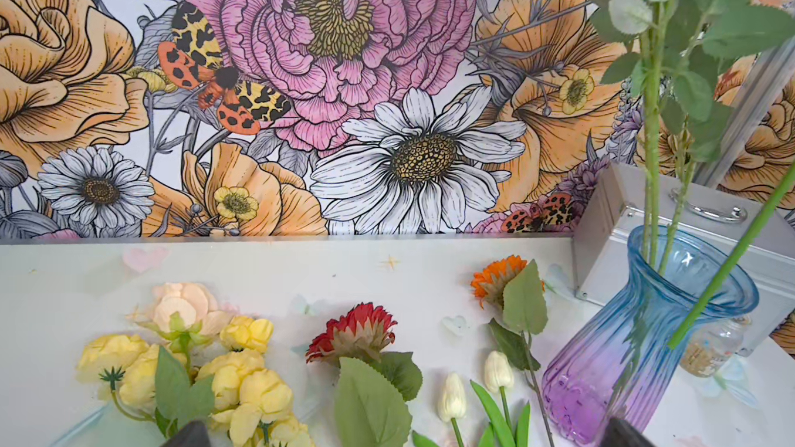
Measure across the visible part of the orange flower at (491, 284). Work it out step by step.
Real span ≈ 7.2 cm
Edges: (480, 304), (508, 257)
Apparent span = √((508 - 480)² + (304 - 257)²) = 55 px
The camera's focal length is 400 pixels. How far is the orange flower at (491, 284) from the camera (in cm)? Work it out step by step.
Depth = focal length × real span / apparent span = 400 × 7.2 / 55 = 52.4 cm
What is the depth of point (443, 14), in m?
0.494
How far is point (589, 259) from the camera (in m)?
0.605
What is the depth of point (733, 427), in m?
0.482
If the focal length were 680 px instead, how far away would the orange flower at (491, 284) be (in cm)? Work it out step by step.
Depth = focal length × real span / apparent span = 680 × 7.2 / 55 = 89.0 cm
